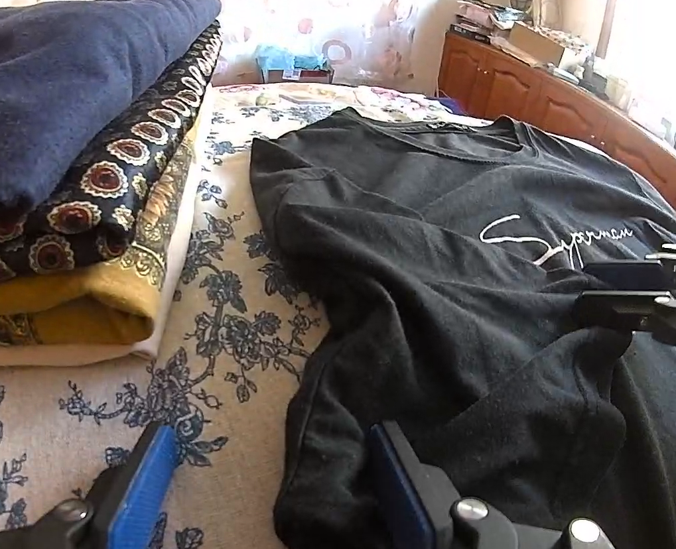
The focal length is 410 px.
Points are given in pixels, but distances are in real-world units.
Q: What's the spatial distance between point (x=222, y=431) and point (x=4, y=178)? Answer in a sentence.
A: Point (x=4, y=178) lies at a distance from point (x=222, y=431) of about 10.0 cm.
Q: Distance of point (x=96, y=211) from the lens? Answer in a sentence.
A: The camera sees point (x=96, y=211) at a depth of 9.6 cm.
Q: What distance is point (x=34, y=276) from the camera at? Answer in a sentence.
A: The depth of point (x=34, y=276) is 10.1 cm.
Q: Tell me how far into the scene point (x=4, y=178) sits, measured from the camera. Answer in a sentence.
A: The z-distance from the camera to point (x=4, y=178) is 7.8 cm.
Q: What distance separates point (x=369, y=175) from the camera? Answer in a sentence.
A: Point (x=369, y=175) lies at roughly 25.3 cm from the camera.
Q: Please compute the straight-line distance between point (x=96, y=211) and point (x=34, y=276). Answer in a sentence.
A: The distance from point (x=96, y=211) to point (x=34, y=276) is 3.3 cm.
